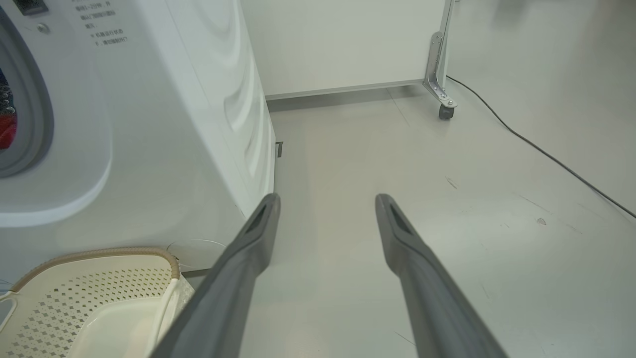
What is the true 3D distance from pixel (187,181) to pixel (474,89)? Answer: 1092 millimetres
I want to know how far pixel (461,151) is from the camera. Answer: 695 millimetres
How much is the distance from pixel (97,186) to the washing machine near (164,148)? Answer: 122 millimetres
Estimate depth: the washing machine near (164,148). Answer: 273 millimetres
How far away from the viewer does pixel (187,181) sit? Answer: 310 millimetres
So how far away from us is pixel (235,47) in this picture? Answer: 464 millimetres
